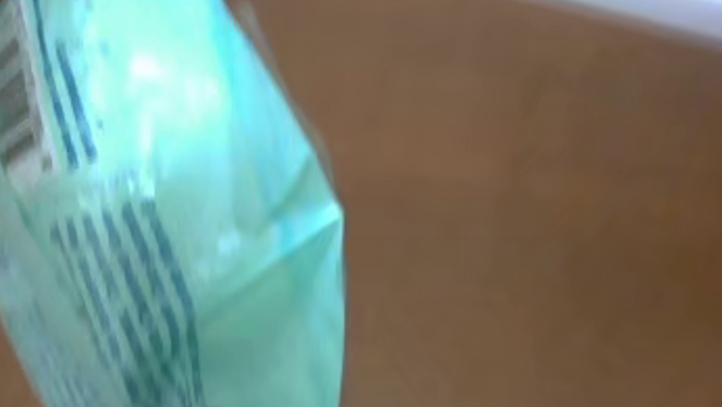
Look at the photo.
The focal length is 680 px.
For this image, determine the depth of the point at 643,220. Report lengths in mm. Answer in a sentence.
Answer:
The point at 643,220 is at a depth of 400 mm.
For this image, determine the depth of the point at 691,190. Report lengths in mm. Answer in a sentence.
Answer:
The point at 691,190 is at a depth of 416 mm.
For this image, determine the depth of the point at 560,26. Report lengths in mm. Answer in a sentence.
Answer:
The point at 560,26 is at a depth of 418 mm.
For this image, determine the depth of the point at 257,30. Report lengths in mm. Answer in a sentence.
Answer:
The point at 257,30 is at a depth of 357 mm.
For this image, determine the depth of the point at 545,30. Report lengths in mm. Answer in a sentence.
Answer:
The point at 545,30 is at a depth of 414 mm.
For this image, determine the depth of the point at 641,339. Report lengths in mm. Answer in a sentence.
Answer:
The point at 641,339 is at a depth of 379 mm.
